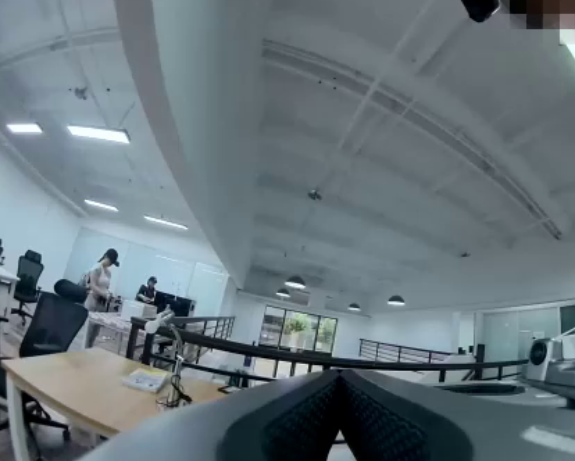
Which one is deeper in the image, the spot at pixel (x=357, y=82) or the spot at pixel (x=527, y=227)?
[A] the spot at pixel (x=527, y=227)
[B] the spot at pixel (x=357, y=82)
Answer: [A]
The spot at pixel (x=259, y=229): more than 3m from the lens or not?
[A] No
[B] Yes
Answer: [B]
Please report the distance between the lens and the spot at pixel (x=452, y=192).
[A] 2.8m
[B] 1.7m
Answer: [A]
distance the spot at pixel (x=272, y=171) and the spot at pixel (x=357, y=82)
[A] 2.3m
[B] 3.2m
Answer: [A]
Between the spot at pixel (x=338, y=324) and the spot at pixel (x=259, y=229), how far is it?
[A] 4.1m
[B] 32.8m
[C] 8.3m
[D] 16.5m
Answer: [A]
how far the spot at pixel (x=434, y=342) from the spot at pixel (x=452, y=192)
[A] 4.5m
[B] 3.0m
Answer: [A]
